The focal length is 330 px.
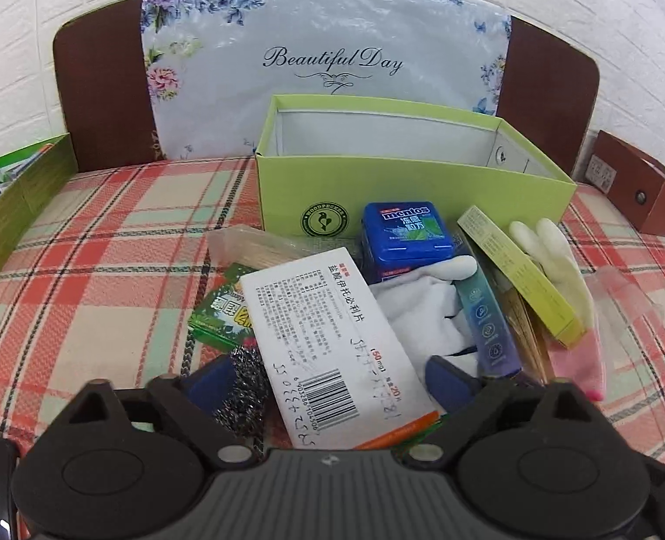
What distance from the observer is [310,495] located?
1.84 inches

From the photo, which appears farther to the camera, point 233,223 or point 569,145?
point 569,145

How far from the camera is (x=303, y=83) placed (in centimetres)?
35.5

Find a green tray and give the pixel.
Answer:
(25, 195)

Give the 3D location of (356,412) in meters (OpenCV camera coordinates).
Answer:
(0.010, 0.061, 0.130)

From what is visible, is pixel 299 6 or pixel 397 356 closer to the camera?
pixel 397 356

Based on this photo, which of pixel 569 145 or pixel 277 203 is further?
pixel 569 145

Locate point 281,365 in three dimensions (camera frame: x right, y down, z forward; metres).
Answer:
(-0.023, 0.044, 0.143)

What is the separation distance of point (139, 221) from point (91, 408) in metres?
0.26

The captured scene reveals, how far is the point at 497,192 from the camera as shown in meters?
0.22

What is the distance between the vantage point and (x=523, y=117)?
392 millimetres

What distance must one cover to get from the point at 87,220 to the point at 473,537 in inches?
15.76

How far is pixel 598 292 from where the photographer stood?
25.8 cm

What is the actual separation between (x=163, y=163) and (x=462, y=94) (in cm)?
42.0

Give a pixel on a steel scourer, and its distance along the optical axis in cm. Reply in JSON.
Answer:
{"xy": [243, 391], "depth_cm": 14.7}

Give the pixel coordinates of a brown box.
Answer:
[640, 195]

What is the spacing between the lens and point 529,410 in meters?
0.08

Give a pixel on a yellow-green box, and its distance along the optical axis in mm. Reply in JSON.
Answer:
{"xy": [522, 273], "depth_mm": 183}

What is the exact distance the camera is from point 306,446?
12.0cm

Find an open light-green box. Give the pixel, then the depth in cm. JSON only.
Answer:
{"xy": [413, 177], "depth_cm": 21.5}

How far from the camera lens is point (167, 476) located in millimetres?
46

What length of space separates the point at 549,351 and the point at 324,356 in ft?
0.50

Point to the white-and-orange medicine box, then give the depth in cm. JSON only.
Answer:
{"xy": [330, 339], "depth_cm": 15.3}
